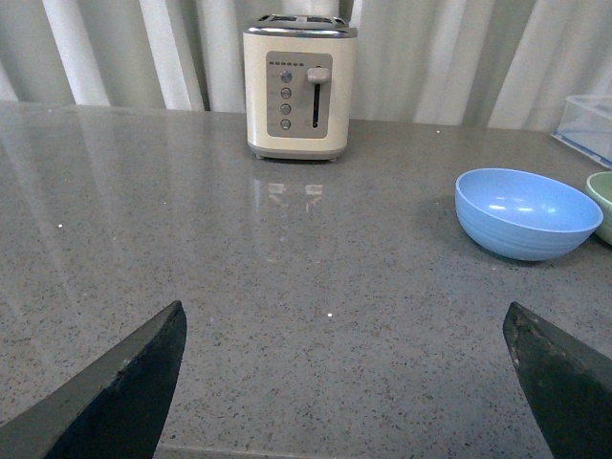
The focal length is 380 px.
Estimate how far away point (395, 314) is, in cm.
30.7
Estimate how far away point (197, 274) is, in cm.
33.9
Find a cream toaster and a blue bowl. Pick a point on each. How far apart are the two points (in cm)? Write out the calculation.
Cream toaster: at (298, 56), depth ≈ 47.3 cm
Blue bowl: at (523, 215), depth ≈ 42.3 cm
Difference in the image plane ≈ 32.2 cm
Depth difference = 47.3 - 42.3 = 5.0 cm
Straight-line distance = sqrt(difference in the image plane^2 + depth difference^2) = sqrt(32.2^2 + 5.0^2) = 32.6 cm
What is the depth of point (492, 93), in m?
0.74
